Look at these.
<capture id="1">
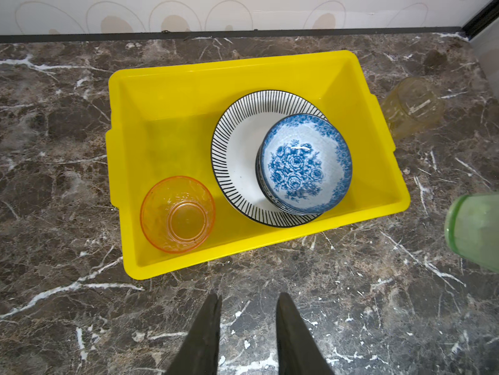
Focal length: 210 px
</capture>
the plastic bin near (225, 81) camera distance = 31.6 centimetres.
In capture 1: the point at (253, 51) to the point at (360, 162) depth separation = 8.4 centimetres.
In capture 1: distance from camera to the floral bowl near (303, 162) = 29.9 centimetres.
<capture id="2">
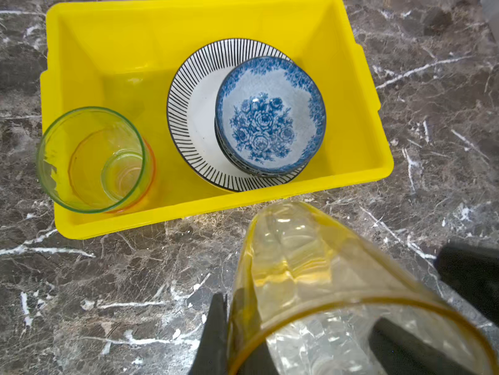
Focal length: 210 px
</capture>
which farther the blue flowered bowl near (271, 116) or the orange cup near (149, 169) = The blue flowered bowl.
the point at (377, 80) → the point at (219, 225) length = 37.9 centimetres.
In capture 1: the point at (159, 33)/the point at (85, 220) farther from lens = The point at (159, 33).
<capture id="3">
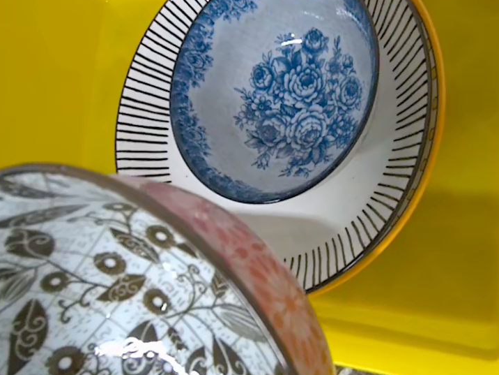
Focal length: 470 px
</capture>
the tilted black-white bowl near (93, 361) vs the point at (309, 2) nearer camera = The tilted black-white bowl near (93, 361).
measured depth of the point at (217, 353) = 15.1 centimetres.
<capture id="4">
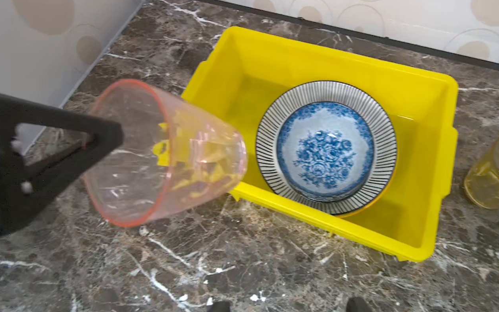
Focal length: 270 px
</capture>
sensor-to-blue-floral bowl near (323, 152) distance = 35.3 centimetres.
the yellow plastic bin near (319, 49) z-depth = 39.4 centimetres.
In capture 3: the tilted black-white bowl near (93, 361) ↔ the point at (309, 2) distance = 18.9 centimetres.
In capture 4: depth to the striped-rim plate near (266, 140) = 40.5 centimetres.
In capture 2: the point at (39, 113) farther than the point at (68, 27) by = 5.2 centimetres.
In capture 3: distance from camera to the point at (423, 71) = 21.9 centimetres.
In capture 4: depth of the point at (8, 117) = 14.3 centimetres.
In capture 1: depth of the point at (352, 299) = 34.0 centimetres.
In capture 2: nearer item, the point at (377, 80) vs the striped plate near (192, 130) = The striped plate near (192, 130).
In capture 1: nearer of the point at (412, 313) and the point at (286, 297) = The point at (286, 297).
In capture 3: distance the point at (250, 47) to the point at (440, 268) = 16.4 centimetres.
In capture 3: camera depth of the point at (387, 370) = 17.8 centimetres.
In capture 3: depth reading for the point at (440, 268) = 25.7 centimetres.
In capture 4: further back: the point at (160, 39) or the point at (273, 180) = The point at (160, 39).
